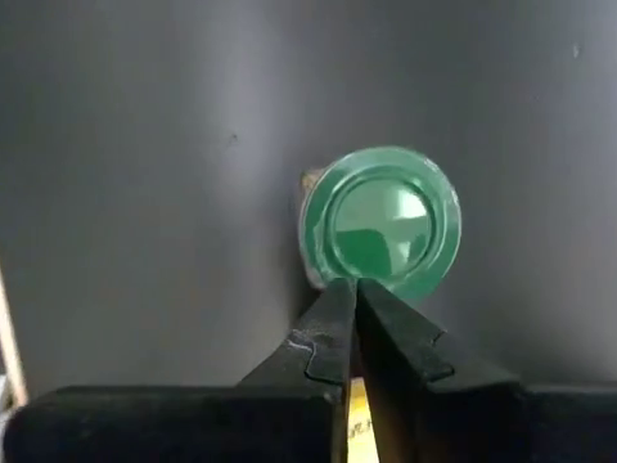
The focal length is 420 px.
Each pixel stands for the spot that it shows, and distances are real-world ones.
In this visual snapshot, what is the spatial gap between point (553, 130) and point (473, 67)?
5.5cm

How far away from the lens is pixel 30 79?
0.215 metres

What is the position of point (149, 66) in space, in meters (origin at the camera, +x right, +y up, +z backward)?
(-0.081, 0.084, -0.216)

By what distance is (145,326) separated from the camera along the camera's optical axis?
0.226 metres

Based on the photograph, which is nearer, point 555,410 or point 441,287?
point 555,410

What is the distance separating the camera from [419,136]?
220 millimetres

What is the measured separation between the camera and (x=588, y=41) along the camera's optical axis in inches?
8.60

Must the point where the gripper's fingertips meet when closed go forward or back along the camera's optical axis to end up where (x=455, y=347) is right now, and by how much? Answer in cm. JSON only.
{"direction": "back", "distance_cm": 4.0}

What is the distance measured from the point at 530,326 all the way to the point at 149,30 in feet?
0.842

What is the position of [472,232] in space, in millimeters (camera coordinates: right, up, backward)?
(89, 0, -225)

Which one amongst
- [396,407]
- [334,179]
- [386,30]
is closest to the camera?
[396,407]

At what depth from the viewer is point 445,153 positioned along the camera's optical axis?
22.2 cm

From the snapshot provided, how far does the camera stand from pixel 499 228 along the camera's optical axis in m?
0.225

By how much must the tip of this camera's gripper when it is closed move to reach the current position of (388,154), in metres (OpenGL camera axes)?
(0.008, 0.039, -0.006)

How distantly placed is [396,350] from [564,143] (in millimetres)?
208

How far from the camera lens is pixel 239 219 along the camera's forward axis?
0.222 meters

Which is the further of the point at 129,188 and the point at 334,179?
the point at 129,188

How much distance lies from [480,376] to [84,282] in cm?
21.8

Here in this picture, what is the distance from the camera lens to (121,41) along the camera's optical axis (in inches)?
8.44

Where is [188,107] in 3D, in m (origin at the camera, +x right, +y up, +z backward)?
(-0.061, 0.064, -0.218)

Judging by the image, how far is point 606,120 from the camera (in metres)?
0.222

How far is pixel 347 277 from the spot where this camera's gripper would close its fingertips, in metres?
0.010

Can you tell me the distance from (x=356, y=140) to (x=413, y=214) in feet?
0.371

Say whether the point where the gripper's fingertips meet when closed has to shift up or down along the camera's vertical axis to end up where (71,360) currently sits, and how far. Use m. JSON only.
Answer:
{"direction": "down", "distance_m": 0.051}

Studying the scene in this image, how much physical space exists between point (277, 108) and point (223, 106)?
28 mm

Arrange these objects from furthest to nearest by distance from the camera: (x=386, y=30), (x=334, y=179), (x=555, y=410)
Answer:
(x=386, y=30)
(x=334, y=179)
(x=555, y=410)

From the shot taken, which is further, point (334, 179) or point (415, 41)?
point (415, 41)
